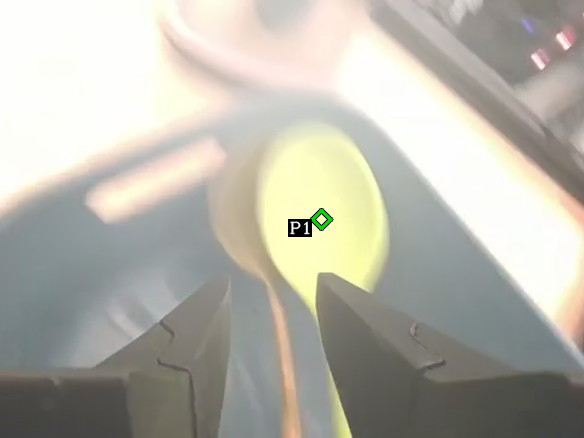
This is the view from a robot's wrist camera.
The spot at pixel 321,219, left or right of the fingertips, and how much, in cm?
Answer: right 2.1 cm
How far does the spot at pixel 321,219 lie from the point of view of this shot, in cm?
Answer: 14.5 cm
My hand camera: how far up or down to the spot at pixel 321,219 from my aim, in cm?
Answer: up 0.5 cm
